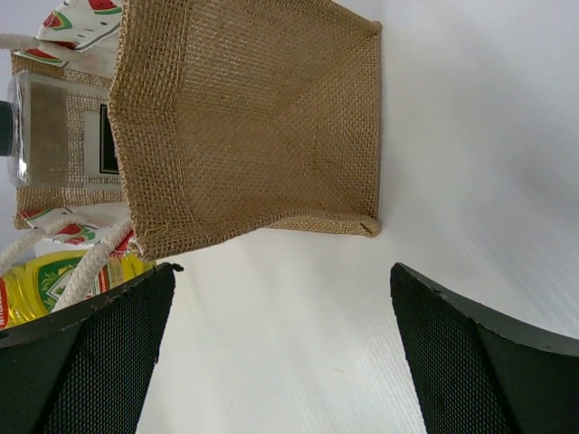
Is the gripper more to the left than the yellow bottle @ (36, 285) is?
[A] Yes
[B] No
B
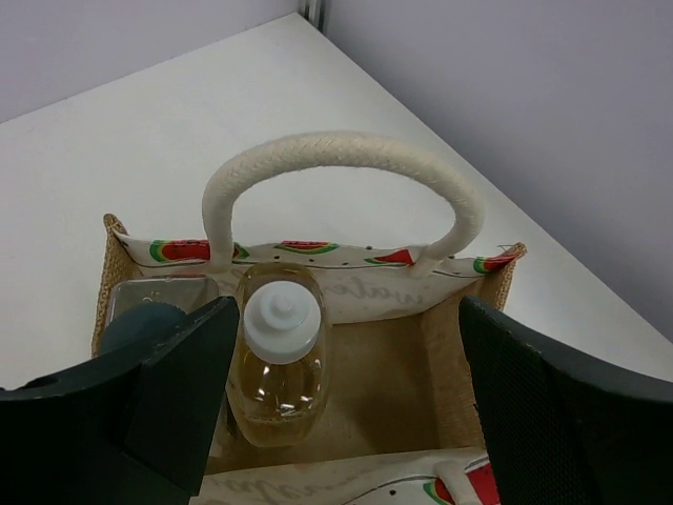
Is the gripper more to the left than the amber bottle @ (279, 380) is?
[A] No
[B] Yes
A
